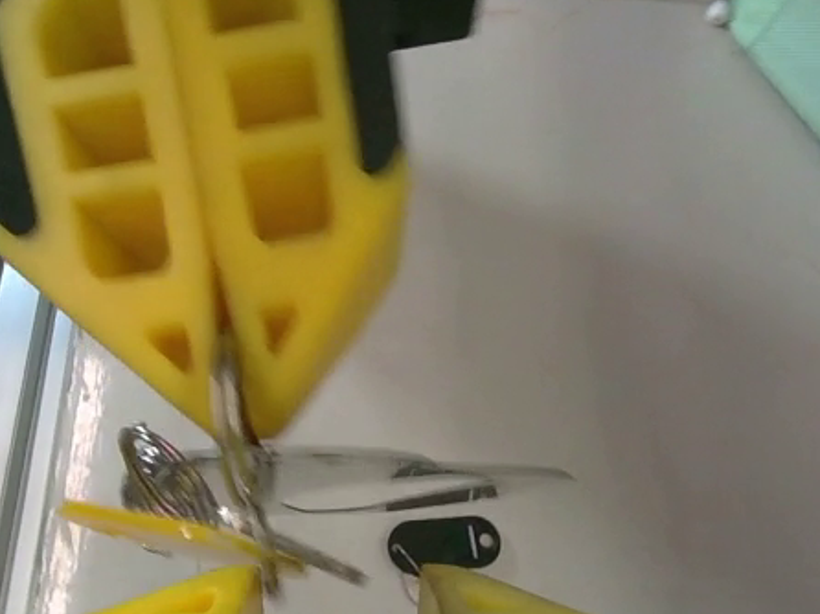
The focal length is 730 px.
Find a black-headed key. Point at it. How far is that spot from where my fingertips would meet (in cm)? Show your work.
Where the fingertips would meet: at (341, 602), depth ≈ 9.4 cm
Black-headed key: at (444, 546), depth ≈ 30.4 cm
Ahead = object depth - fingertip depth = 30.4 - 9.4 = 21.0 cm
Right of the fingertips ≈ 4.6 cm
Down from the fingertips ≈ 5.2 cm
Total distance = sqrt(ahead^2 + right^2 + down^2) = sqrt(21.0^2 + 4.6^2 + 5.2^2) = 22.1 cm
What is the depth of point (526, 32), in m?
0.427
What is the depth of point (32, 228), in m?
0.084
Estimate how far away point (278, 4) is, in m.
0.088
